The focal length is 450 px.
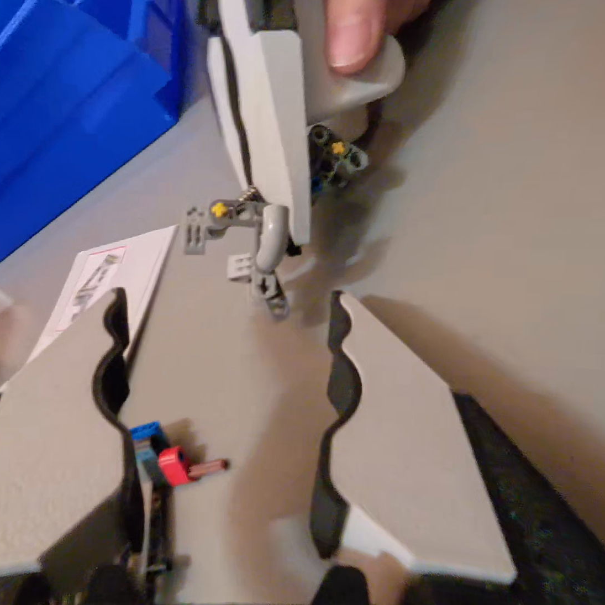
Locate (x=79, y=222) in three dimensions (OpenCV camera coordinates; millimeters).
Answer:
(-173, -61, 326)

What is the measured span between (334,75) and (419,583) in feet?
0.495

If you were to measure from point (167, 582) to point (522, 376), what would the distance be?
0.140 m

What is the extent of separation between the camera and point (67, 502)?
0.062 m

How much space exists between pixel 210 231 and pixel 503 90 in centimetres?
11.6

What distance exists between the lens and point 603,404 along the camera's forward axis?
12.0cm

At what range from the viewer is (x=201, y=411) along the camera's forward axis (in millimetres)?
182

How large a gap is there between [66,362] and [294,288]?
10.8 centimetres

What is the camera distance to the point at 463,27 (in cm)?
20.5

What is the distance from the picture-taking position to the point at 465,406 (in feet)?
0.308

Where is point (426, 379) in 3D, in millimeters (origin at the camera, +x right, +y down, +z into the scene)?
(25, 17, 100)

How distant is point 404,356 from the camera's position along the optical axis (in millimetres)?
108

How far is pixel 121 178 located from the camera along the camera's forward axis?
1.048ft

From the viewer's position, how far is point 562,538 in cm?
7.0

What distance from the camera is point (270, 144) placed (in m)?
0.151

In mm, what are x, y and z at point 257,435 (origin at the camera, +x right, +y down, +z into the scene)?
(-18, 50, 164)
